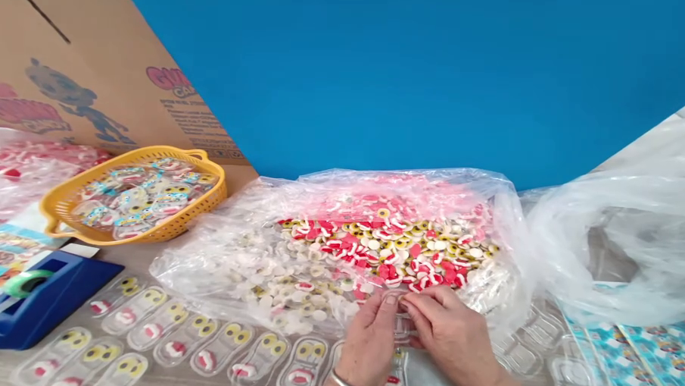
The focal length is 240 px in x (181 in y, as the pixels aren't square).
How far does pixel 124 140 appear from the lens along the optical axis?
60.7 cm

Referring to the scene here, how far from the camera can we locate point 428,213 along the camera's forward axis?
15.42 inches

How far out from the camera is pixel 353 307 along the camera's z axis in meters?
0.34

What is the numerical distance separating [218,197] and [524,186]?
73.5cm

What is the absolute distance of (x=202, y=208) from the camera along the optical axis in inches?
18.04

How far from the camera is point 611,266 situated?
1.163 ft

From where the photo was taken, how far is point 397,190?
1.306 feet

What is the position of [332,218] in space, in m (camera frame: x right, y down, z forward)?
(-0.017, 0.060, 0.430)

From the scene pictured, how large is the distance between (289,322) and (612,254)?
1.976 feet

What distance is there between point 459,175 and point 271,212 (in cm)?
34.0

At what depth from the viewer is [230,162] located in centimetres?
62.0

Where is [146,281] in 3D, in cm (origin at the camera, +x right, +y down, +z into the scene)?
(-31.2, 19.2, 42.4)

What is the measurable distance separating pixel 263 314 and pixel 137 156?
1.527ft

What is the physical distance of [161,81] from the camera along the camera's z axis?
1.490 feet

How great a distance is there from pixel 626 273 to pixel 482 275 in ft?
0.98

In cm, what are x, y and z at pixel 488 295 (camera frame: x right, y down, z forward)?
(21.7, 20.3, 31.0)

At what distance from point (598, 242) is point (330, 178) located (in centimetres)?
55.4

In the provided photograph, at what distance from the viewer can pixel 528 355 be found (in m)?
0.28
